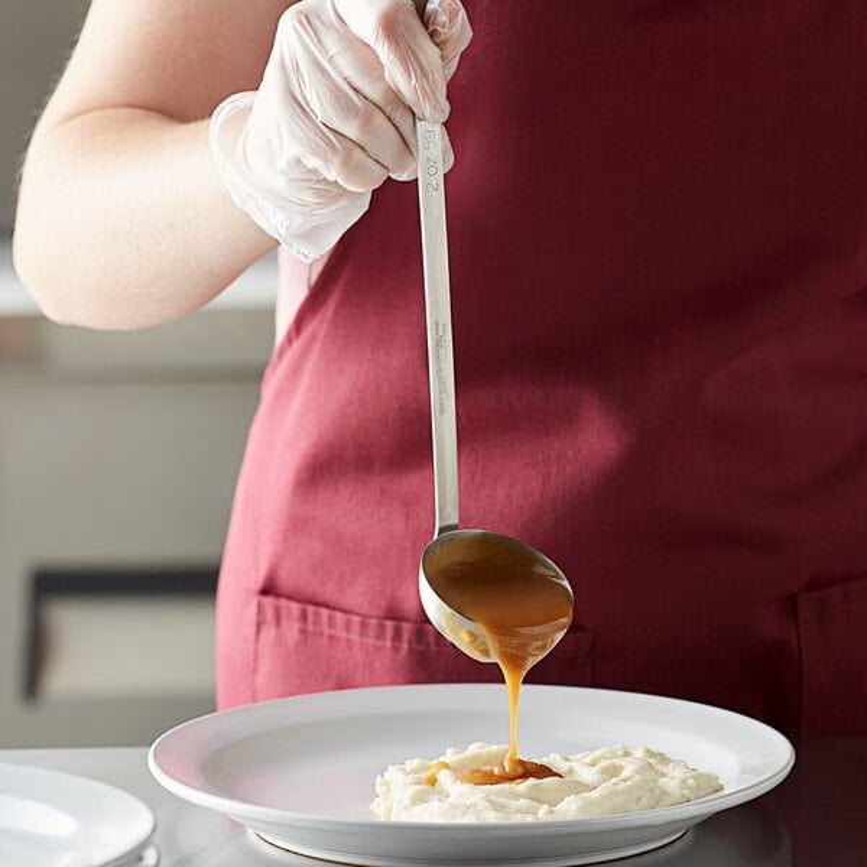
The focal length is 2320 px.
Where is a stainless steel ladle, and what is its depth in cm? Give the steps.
Pixel: (447, 428)
Edge pixels: (421, 120), (477, 658)
Span in the image = √((477 - 421)² + (658 - 120)²) = 541 px
Actual span ≈ 23.6 cm
Depth = focal length × actual span / span in the image = 2320 × 23.6 / 541 = 101.2 cm
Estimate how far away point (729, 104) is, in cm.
114.1
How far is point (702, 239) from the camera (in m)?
1.140
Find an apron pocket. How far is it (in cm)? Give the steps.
Pixel: (377, 652)
Edge pixels: (256, 646), (588, 666)
Span in the image = √((588 - 256)² + (666 - 646)²) = 333 px
Actual span ≈ 16.5 cm
Depth = focal length × actual span / span in the image = 2320 × 16.5 / 333 = 115.0 cm
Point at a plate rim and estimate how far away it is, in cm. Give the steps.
Pixel: (477, 830)
Edge pixels: (148, 765), (789, 769)
Span in the image = √((789 - 148)² + (769 - 765)²) = 641 px
Actual span ≈ 23.8 cm
Depth = focal length × actual span / span in the image = 2320 × 23.8 / 641 = 86.1 cm
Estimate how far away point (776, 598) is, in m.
1.134
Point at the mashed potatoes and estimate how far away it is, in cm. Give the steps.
Pixel: (538, 795)
Edge pixels: (376, 792), (717, 781)
Span in the image = √((717 - 376)² + (792 - 781)²) = 341 px
Actual span ≈ 13.6 cm
Depth = focal length × actual span / span in the image = 2320 × 13.6 / 341 = 92.5 cm
